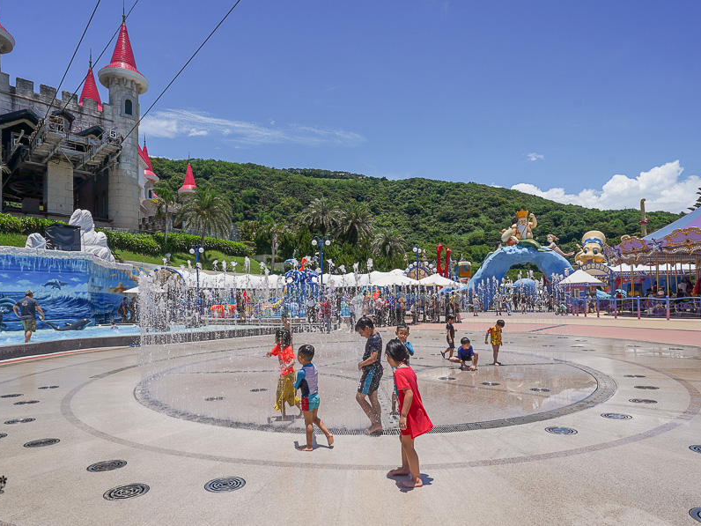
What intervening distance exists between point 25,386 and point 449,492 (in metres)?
8.39

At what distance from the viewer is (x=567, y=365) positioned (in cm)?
1031

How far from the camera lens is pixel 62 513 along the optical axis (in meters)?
3.48

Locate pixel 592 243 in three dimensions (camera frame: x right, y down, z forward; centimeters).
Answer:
(1990, -159, 3908)

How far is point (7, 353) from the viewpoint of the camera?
1226 cm

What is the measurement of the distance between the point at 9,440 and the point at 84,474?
72.1 inches

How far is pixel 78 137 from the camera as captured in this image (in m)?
34.5

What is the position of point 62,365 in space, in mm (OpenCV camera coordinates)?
(-7086, 2510, 11476)

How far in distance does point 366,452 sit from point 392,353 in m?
1.28

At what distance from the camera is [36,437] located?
213 inches

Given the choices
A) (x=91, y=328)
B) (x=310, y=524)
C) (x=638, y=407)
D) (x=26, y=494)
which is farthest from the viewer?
(x=91, y=328)

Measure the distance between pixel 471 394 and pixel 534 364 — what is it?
371 centimetres

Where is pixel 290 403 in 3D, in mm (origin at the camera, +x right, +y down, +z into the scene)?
(-747, 1741, 5811)

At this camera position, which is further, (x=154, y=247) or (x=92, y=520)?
(x=154, y=247)

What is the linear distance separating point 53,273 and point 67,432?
49.4 feet

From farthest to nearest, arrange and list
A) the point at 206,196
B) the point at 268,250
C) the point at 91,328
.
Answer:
the point at 268,250, the point at 206,196, the point at 91,328

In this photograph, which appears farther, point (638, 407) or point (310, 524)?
point (638, 407)

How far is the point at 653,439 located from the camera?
5.07 meters

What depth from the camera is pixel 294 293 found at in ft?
90.3

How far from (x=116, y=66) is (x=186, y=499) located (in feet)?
135

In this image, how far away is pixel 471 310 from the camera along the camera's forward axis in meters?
37.3

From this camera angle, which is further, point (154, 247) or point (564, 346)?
point (154, 247)

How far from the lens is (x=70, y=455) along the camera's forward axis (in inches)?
189
